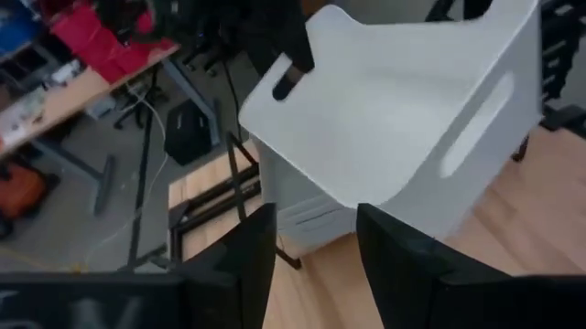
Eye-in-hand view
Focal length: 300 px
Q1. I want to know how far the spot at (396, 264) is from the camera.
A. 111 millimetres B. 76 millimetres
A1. B

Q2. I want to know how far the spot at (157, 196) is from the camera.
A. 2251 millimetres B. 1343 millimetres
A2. A

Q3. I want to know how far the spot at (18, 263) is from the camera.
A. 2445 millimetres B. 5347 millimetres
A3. A

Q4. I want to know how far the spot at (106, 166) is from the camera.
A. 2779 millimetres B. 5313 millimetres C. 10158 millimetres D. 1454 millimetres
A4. A

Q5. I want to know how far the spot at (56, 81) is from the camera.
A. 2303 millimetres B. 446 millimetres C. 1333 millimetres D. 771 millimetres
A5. A

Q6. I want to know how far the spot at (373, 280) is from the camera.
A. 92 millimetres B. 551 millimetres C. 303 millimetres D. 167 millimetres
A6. A

